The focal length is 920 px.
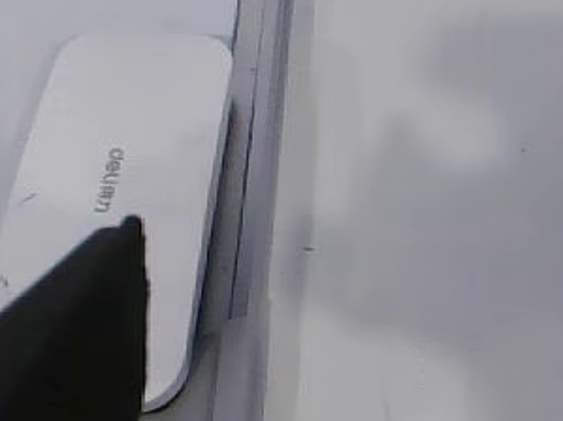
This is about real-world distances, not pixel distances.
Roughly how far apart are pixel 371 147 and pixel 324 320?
0.231 feet

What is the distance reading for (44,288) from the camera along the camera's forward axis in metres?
0.103

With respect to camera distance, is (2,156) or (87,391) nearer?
(87,391)

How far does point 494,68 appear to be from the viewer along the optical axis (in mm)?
365

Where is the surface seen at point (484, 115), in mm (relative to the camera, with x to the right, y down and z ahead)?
(79, -37, 355)

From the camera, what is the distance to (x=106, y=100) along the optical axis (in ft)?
1.045

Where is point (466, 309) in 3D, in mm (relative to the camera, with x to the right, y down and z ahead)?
(64, 34, 321)

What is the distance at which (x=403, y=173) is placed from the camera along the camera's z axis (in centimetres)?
34.6

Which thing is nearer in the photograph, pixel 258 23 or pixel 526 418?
pixel 526 418

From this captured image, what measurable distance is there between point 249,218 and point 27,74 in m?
0.108

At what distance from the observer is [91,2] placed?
376 mm

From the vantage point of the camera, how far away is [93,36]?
1.106 ft

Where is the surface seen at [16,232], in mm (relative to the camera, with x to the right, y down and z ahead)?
(-80, 6, 295)

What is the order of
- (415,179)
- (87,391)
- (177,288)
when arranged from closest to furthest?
(87,391), (177,288), (415,179)

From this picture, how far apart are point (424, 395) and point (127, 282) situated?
21.4 centimetres

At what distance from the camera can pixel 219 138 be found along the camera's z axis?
309 millimetres

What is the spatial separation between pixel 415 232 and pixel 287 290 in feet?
0.165

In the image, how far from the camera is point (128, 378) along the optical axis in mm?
116

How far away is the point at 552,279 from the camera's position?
1.060ft

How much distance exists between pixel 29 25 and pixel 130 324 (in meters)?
0.284

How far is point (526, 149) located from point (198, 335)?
5.54 inches

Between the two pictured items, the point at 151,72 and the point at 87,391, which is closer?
the point at 87,391

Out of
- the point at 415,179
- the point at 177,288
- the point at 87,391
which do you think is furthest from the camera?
the point at 415,179
